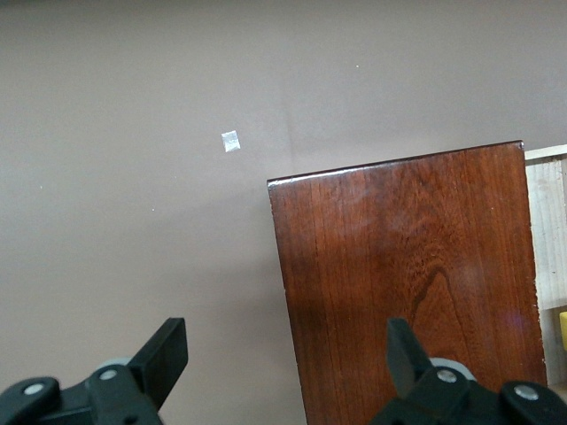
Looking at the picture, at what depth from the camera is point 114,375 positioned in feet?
0.363

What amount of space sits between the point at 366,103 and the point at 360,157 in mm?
85

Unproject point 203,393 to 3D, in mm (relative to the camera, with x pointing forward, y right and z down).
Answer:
(573, -139, 298)

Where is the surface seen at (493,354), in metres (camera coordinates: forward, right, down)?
(0.355, 0.216, 0.144)

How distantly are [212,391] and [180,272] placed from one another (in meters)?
0.209

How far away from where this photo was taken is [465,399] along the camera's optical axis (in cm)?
9.5

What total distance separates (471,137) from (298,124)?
0.908 ft

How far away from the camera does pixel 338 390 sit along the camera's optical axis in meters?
0.357

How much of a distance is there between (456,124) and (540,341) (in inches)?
13.13

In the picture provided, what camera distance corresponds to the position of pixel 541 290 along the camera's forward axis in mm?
444

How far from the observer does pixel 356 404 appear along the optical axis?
35.8 cm

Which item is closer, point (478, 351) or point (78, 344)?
point (478, 351)

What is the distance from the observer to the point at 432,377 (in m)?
0.103

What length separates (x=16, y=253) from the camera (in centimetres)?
56.0

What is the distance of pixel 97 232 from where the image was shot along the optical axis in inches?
21.90

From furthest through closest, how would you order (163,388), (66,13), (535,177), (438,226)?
1. (66,13)
2. (535,177)
3. (438,226)
4. (163,388)

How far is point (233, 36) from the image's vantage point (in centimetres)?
53.3

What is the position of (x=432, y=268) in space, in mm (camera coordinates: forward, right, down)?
(347, 149, 53)

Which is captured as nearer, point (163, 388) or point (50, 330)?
point (163, 388)

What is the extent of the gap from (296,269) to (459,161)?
0.637 feet

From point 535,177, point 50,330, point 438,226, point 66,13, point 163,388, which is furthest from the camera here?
point 50,330

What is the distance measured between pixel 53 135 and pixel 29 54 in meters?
0.129
